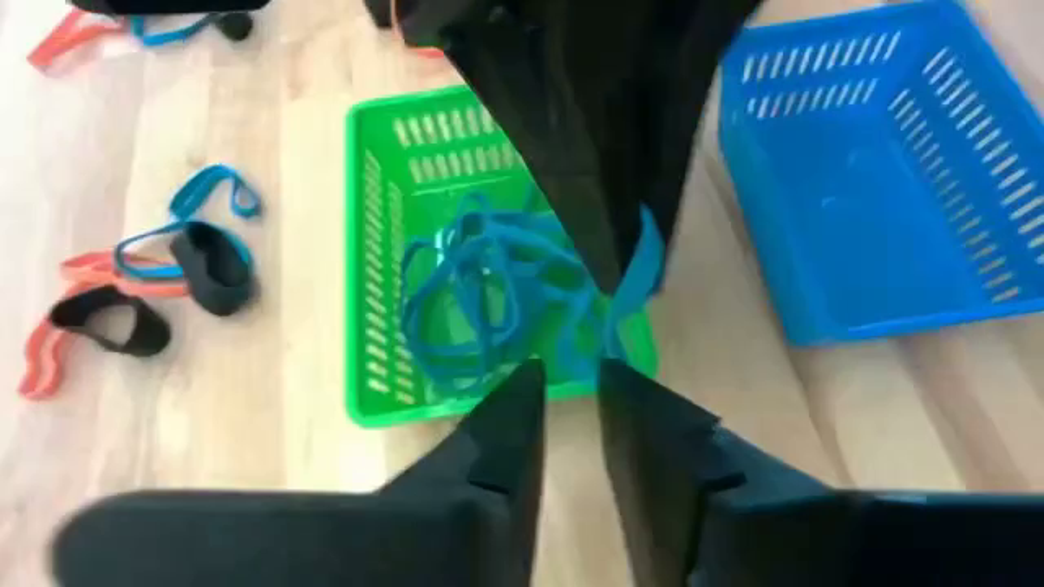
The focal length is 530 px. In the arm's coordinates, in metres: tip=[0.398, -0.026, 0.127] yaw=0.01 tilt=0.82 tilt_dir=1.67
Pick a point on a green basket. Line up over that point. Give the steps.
Green basket: pixel (379, 310)
Where the gripper would land: (580, 481)
Gap right in the image ≈ -0.081 m
Gap up in the image ≈ 0.064 m
Image right, in the arm's axes = (cos(yaw), sin(yaw)) = (cos(0.01), sin(0.01)) = (1.000, 0.010)
Image up, in the arm's axes = (-sin(yaw), cos(yaw)) = (-0.010, 1.000)
Move = gap right × image right + gap up × image up = -0.081 × (1.000, 0.010) + 0.064 × (-0.010, 1.000) = (-0.082, 0.063) m
Target = tip + move = (0.398, -0.026) + (-0.082, 0.063) = (0.316, 0.037) m
Length of the move = √((-0.082)² + 0.063²) = 0.103 m
Already lined up (within 0.02 m)? 0.103 ≥ 0.02, so no
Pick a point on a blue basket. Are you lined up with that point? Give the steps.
Blue basket: pixel (883, 180)
Where the gripper would land: (580, 481)
Gap right in the image ≈ 0.161 m
Gap up in the image ≈ 0.142 m
Image right, in the arm's axes = (cos(yaw), sin(yaw)) = (cos(0.01), sin(0.01)) = (1.000, 0.010)
Image up, in the arm's axes = (-sin(yaw), cos(yaw)) = (-0.010, 1.000)
Move = gap right × image right + gap up × image up = 0.161 × (1.000, 0.010) + 0.142 × (-0.010, 1.000) = (0.160, 0.144) m
Target = tip + move = (0.398, -0.026) + (0.160, 0.144) = (0.558, 0.118) m
Length of the move = √(0.160² + 0.144²) = 0.215 m
Lined up (within 0.02 m)? 0.215 ≥ 0.02, so no
